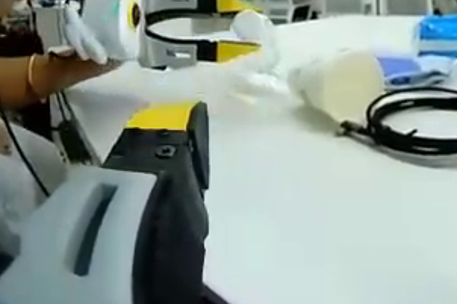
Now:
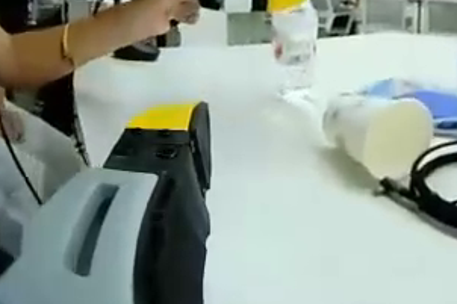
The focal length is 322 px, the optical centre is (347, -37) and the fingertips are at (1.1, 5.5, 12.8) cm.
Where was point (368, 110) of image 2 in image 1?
[323, 63]
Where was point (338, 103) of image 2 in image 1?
[299, 65]
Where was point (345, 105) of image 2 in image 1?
[305, 63]
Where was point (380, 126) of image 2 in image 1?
[335, 75]
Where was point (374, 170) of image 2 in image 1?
[334, 114]
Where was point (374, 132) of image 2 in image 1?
[330, 81]
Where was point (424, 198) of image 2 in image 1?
[380, 134]
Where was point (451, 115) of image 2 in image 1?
[403, 71]
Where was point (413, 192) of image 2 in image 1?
[370, 130]
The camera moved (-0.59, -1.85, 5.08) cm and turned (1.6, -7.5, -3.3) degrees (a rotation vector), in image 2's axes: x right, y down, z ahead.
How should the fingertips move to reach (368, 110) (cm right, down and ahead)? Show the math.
Match in image 1: (323, 63)
Lens distortion: too large to triangulate
Depth by eye ≈ 24.1 cm
Right of the camera ≈ 1.7 cm
Down from the camera ≈ 11.9 cm
Offset = (right, down, depth) - fingertips = (1.7, 11.9, 24.1) - (1.1, 5.5, 12.8) = (0.6, 6.4, 11.3) cm
Would closing now pinch that exact spot? no
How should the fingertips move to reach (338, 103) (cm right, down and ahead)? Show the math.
Match in image 1: (299, 65)
Lens distortion: too large to triangulate
Depth by eye ≈ 28.0 cm
Right of the camera ≈ -0.9 cm
Down from the camera ≈ 13.1 cm
Offset = (right, down, depth) - fingertips = (-0.9, 13.1, 28.0) - (1.1, 5.5, 12.8) = (-2.0, 7.6, 15.2) cm
Would closing now pinch that exact spot? no
